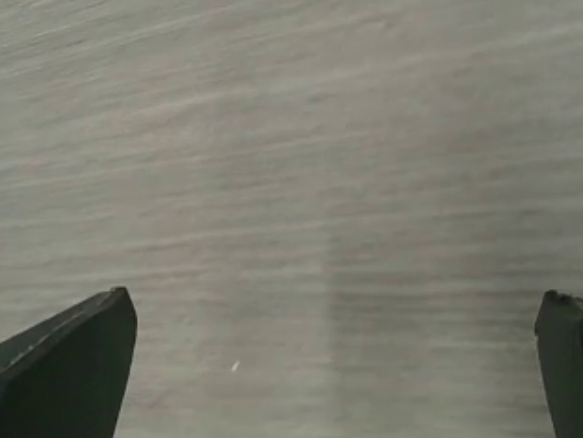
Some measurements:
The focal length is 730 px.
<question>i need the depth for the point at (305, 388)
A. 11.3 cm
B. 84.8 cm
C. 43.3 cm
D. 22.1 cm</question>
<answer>D.</answer>
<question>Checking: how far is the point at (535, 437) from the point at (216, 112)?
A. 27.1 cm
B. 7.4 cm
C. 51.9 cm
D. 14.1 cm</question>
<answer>D.</answer>
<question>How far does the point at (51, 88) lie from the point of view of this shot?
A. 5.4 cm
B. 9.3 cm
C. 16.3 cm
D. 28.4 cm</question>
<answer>D.</answer>
